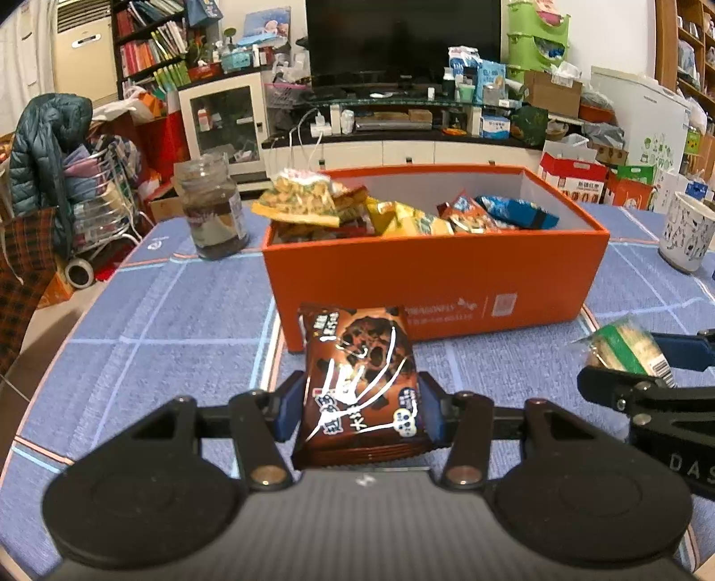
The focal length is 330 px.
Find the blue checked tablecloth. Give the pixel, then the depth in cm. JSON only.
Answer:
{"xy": [156, 322], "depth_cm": 31.1}

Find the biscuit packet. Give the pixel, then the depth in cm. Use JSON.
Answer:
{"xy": [625, 348], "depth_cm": 13.9}

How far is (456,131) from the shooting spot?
55.26 inches

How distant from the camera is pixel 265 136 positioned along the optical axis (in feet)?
4.837

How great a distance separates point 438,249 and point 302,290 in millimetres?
101

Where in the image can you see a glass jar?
(212,207)

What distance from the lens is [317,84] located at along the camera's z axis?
1.507 m

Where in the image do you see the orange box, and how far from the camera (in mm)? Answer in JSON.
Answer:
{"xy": [428, 286], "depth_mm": 243}

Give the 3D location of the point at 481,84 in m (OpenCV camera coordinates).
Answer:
(0.536, -1.010, 1.292)

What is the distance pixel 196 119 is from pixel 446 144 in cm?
129.5

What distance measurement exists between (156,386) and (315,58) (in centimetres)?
177.8

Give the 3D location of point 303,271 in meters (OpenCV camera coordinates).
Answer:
(-0.045, -0.017, 0.226)

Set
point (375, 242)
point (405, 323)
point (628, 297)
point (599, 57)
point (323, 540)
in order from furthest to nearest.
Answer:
1. point (599, 57)
2. point (628, 297)
3. point (375, 242)
4. point (405, 323)
5. point (323, 540)

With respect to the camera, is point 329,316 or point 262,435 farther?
point 329,316

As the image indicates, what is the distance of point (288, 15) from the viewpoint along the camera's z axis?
1.444 m

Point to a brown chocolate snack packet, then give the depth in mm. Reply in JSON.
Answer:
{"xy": [359, 379], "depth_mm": 140}

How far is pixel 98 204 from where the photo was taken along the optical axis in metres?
0.951

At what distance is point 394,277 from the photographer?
0.236 m

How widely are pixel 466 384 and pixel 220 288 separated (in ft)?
0.911

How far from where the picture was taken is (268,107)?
4.634 ft

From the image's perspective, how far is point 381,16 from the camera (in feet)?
4.097

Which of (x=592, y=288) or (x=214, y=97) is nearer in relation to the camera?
(x=592, y=288)
